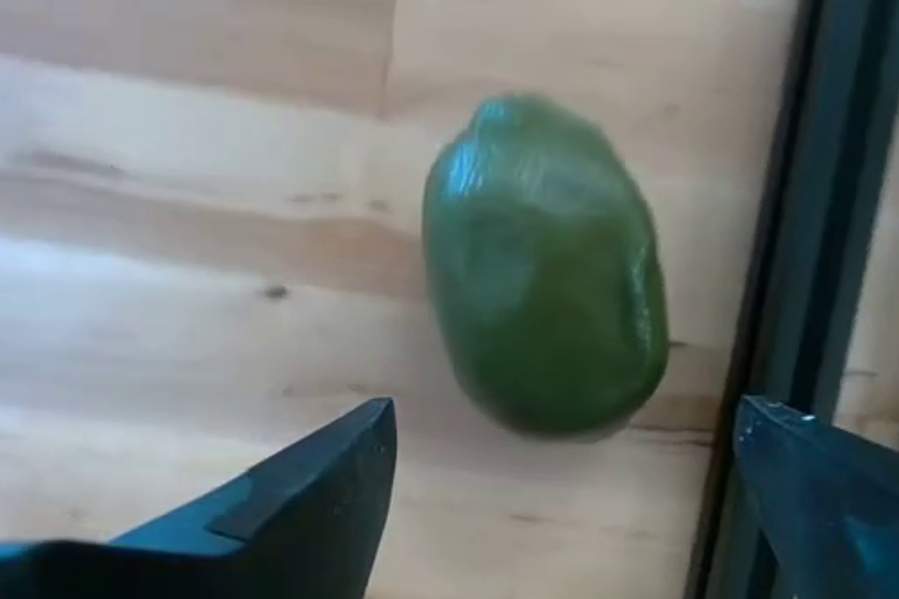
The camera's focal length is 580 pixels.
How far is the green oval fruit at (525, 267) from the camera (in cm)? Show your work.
Actual span ≈ 4.6 cm
Opposite edges: (427, 280), (656, 250)
Span in pixels = sqrt((656 - 427)^2 + (280 - 250)^2) = 231 px
Depth = focal length * actual span / span in pixels = 580 * 4.6 / 231 = 11.5 cm
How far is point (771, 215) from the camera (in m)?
0.15
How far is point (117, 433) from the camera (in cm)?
15.1
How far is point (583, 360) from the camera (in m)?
0.11
